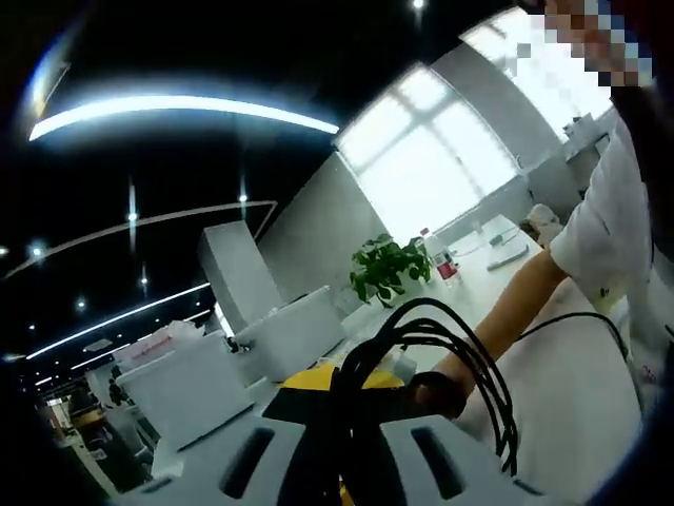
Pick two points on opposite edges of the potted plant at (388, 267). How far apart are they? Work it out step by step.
Physical size ≈ 30.5 cm
Opposite edges: (369, 240), (405, 290)
Size in the image = √((405 − 369)² + (290 − 240)²) = 62 px
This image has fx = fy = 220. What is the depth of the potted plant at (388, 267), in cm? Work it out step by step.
Distance = focal length × physical size ÷ size in the image = 220 × 30.5 ÷ 62 = 108.2 cm
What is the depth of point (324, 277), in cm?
356.2
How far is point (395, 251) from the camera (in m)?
1.02
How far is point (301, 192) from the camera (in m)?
3.48
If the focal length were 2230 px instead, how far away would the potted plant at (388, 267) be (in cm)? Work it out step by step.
Distance = focal length × physical size ÷ size in the image = 2230 × 30.5 ÷ 62 = 1097.0 cm
